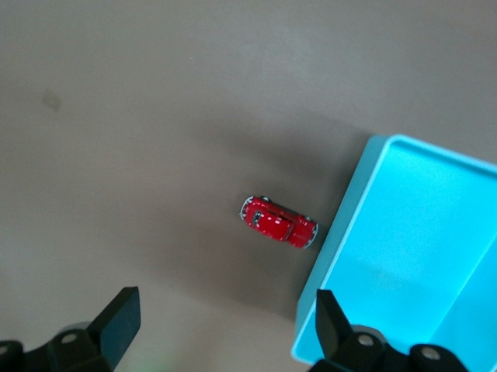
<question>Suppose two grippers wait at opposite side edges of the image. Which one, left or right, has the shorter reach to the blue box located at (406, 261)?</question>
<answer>right</answer>
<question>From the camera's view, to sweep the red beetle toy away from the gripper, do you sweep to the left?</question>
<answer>no</answer>
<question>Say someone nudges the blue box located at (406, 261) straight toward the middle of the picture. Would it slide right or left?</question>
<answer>left</answer>
